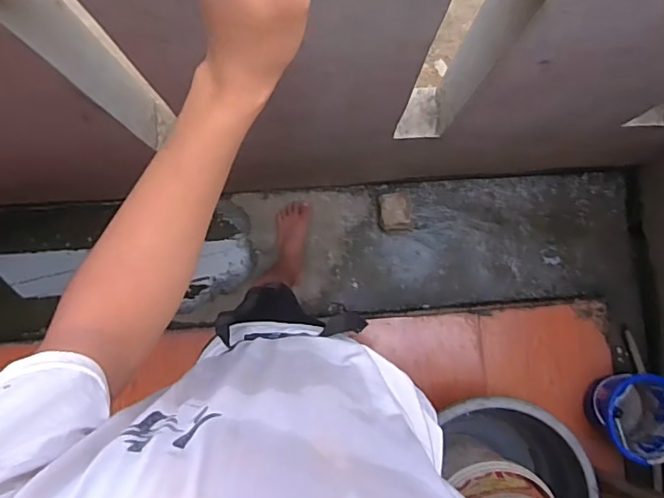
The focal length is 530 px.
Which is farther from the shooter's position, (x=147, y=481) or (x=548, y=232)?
(x=548, y=232)

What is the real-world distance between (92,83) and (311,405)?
63.2 centimetres

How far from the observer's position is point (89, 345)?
0.38 m

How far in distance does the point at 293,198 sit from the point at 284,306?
732 mm

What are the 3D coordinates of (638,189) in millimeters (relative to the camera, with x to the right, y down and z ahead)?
(967, -186, 1622)

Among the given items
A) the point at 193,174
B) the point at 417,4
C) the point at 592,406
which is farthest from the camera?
the point at 592,406

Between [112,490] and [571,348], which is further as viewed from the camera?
[571,348]

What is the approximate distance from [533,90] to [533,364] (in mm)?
998

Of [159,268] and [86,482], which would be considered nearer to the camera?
[86,482]

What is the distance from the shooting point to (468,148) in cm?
140.5

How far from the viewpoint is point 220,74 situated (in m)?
0.35

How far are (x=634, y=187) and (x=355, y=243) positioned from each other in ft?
2.96

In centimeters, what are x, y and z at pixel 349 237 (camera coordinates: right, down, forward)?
(6.0, -3.6, 166.3)

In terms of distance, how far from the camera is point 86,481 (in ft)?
0.80

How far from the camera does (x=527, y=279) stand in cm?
167.5

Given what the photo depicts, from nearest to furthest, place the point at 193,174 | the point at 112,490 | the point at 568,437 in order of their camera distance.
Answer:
the point at 112,490, the point at 193,174, the point at 568,437

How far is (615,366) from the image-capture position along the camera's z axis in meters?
1.62

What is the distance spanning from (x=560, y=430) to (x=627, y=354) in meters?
0.44

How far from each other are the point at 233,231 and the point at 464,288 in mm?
755

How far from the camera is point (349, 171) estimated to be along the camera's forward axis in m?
1.58

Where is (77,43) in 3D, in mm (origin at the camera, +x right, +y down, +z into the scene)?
(-355, -288, 765)

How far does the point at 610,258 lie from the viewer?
1656mm

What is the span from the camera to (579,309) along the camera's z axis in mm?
1649
